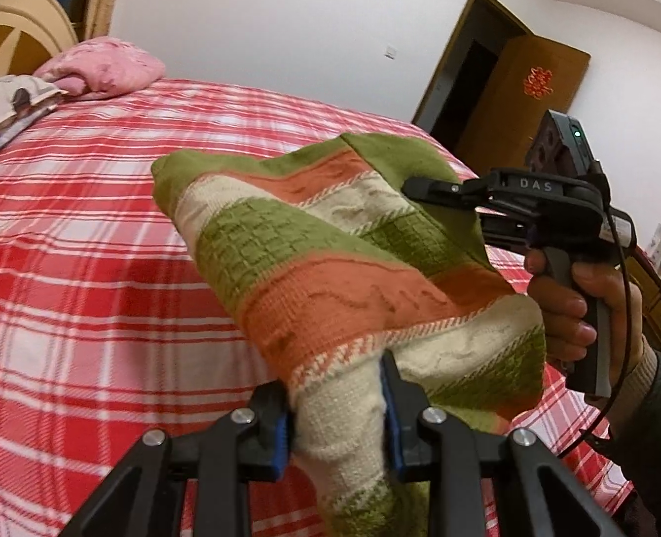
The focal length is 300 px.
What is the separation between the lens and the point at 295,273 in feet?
0.355

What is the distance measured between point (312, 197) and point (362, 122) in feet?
3.632

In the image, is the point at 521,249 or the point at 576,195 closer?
the point at 576,195

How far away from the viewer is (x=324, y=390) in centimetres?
8.4

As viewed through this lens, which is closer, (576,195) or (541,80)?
(576,195)

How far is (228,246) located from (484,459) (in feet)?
0.389

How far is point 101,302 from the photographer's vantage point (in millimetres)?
205

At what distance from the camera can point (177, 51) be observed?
135.4cm

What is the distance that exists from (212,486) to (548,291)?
0.679 ft

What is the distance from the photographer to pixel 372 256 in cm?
13.9

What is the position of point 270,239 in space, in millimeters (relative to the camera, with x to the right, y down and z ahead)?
(-24, -12, 120)

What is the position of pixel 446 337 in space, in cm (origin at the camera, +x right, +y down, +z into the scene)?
(5.5, 3.2, 13.4)

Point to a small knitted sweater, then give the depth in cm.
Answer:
(328, 261), 11.6 cm

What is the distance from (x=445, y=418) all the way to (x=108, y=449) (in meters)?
0.197

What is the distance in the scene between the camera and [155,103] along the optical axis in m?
0.645

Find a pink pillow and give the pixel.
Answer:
[101,68]

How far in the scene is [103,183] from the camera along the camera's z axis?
324 millimetres

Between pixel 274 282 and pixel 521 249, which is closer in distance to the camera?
pixel 274 282

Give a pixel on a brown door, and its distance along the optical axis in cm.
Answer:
(521, 98), 202.2 cm

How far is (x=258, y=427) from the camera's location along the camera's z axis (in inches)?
2.94
